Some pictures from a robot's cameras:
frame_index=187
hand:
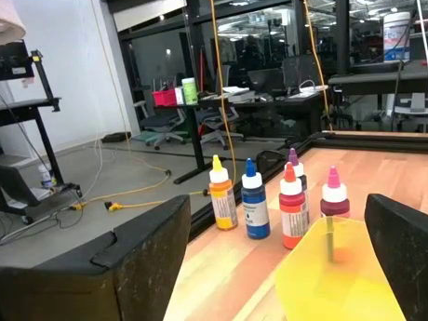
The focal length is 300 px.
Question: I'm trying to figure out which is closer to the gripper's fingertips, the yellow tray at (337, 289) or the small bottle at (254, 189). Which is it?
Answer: the yellow tray

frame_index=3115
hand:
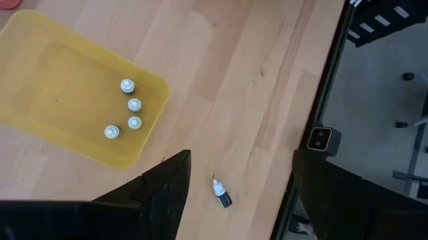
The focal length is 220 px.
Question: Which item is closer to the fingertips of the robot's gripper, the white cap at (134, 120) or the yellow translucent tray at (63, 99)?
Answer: the white cap

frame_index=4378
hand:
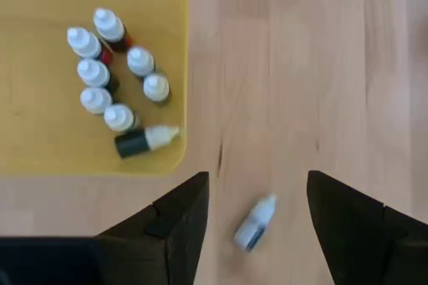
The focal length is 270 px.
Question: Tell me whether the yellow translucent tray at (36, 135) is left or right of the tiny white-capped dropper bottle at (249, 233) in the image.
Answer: left

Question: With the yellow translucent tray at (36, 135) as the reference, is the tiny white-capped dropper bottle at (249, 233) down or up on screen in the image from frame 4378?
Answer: down

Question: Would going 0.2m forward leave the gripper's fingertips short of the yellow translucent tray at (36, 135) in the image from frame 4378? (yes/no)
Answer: no

